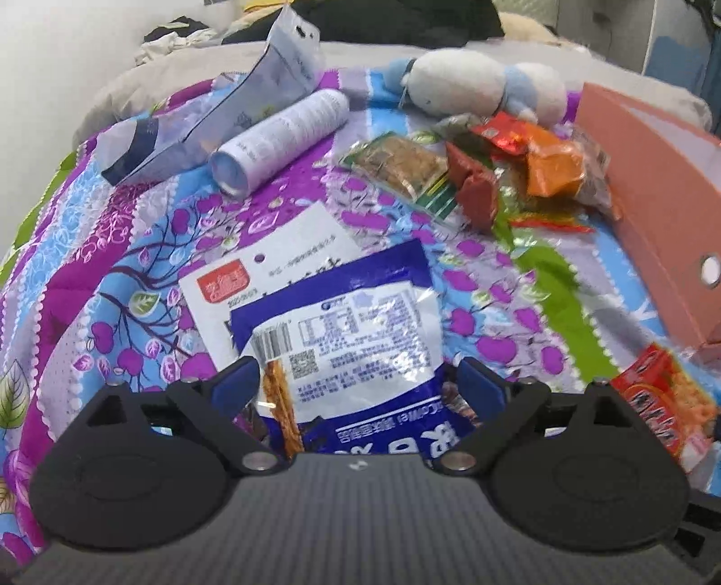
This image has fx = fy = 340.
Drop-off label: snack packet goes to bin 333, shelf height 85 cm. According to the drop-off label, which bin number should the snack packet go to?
Bin 333
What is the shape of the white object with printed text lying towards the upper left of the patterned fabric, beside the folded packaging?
A cylinder
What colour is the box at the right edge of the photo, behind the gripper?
The box is a salmon pink colour.
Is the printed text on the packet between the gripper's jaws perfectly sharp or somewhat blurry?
Somewhat blurry
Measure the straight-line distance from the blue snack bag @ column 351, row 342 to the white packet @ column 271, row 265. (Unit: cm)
10cm
